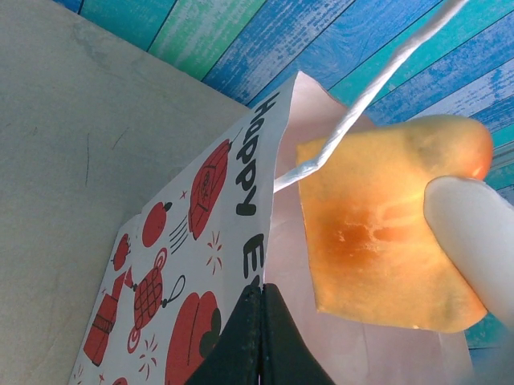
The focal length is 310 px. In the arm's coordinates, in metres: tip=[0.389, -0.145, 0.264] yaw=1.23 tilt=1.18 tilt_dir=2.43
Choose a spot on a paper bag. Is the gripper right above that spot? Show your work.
Paper bag: pixel (204, 240)
Going straight down, the gripper lands at: (62, 358)
Offset right in the picture ≈ 0.012 m
Offset up in the picture ≈ 0.045 m
Picture right, in the arm's axes = (cos(yaw), sin(yaw)) = (cos(1.23), sin(1.23)) = (0.334, 0.942)
Picture up, in the arm's axes = (-sin(yaw), cos(yaw)) = (-0.942, 0.334)
Move = offset right × picture right + offset up × picture up = 0.012 × (0.334, 0.942) + 0.045 × (-0.942, 0.334) = (-0.038, 0.026) m
Goal = tip + move = (0.389, -0.145) + (-0.038, 0.026) = (0.351, -0.119) m
Distance to move = √((-0.038)² + 0.026²) = 0.046 m
Lined up (within 0.02 m)? 0.046 ≥ 0.02, so no
